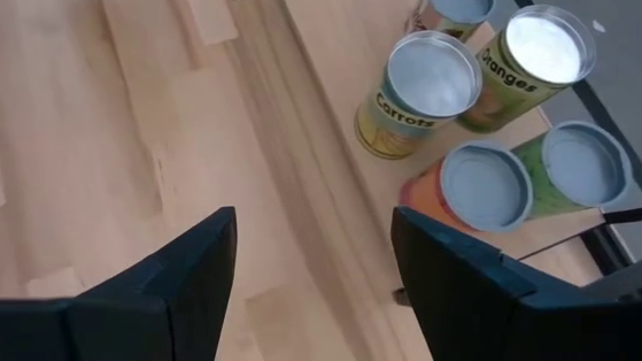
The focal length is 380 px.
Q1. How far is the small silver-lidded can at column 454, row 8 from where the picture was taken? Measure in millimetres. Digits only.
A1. 334

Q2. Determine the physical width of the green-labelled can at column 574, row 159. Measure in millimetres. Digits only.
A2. 70

